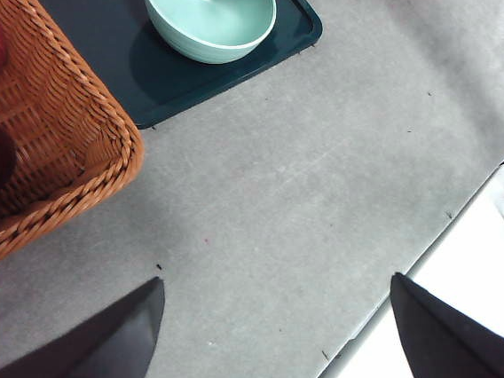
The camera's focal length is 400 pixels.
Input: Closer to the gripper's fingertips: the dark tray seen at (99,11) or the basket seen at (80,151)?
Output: The basket.
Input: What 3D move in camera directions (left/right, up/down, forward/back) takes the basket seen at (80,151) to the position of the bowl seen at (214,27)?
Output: Right: 8.7 cm / up: 13.6 cm / forward: 10.0 cm.
